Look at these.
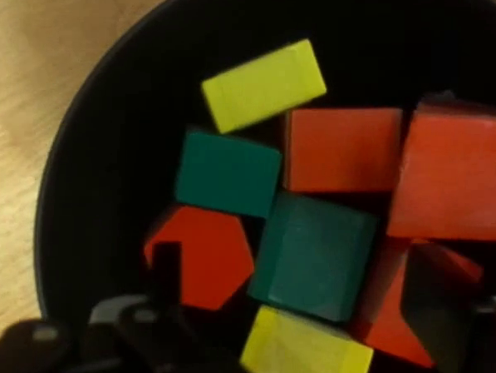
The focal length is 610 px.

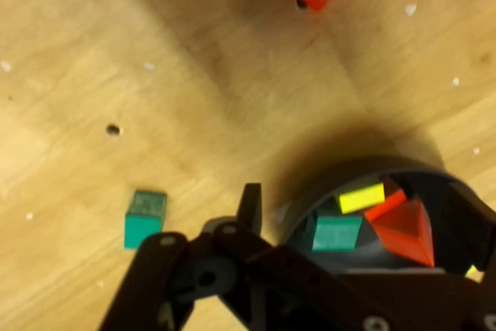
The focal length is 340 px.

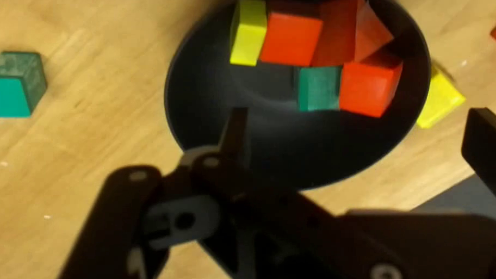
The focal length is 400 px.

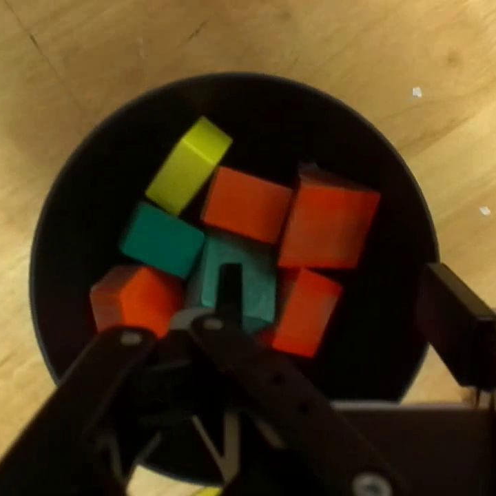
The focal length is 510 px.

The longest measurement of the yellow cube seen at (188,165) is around four centimetres.
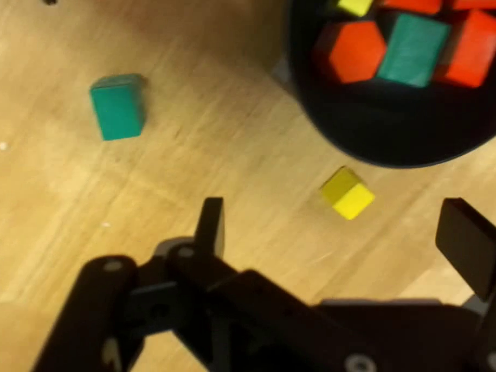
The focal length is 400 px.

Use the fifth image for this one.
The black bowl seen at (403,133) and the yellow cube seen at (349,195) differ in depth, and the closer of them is the black bowl.
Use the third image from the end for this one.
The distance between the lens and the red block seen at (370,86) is twenty-seven centimetres.
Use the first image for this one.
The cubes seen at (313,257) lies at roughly twenty-one centimetres from the camera.
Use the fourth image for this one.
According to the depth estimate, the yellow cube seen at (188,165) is twenty-two centimetres from the camera.
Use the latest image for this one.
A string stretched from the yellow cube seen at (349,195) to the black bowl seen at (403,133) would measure seven centimetres.
